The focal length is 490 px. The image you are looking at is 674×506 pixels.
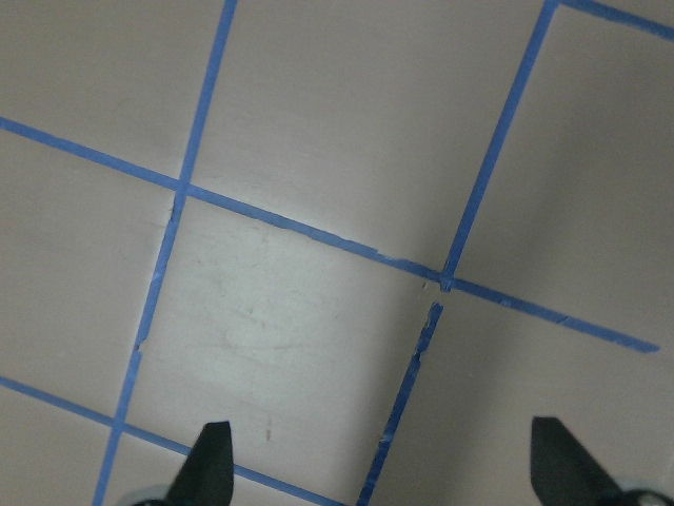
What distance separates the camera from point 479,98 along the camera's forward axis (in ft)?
1.296

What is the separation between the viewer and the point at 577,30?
0.382 m

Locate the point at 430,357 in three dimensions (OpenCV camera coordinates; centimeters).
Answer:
(8.0, 9.0, 43.0)

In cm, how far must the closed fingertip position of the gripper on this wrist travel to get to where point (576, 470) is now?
6.3

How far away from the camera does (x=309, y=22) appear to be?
1.305 feet

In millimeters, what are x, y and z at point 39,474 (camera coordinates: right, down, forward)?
(-298, 218, 483)

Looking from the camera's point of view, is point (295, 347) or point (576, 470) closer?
point (576, 470)

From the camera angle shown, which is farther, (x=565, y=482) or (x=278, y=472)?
(x=278, y=472)

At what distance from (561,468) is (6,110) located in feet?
1.642

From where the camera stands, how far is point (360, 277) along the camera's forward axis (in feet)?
1.393

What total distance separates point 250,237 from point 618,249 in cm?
31.0

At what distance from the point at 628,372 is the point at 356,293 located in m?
0.241

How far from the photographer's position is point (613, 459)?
0.428 m

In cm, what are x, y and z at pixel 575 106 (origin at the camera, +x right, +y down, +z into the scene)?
(18.8, -11.8, 39.0)

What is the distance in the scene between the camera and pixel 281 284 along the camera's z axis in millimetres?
432

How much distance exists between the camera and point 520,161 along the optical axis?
1.310 feet

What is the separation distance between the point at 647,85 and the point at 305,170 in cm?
27.9

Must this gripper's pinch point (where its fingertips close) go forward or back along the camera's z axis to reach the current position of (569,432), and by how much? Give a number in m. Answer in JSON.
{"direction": "back", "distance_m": 0.028}

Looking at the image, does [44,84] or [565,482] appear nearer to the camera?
[565,482]

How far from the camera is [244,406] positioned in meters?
0.452

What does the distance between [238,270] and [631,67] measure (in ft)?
1.183

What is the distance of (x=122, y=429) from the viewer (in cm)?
46.7

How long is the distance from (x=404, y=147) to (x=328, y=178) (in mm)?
69

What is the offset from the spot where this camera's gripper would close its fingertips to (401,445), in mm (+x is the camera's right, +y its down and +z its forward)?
(44, 116, 284)

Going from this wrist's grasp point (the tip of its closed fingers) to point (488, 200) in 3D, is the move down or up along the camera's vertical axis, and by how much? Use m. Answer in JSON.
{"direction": "up", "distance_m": 0.102}

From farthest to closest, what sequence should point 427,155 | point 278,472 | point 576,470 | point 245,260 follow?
point 278,472
point 245,260
point 427,155
point 576,470

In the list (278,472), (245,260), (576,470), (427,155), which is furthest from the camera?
(278,472)
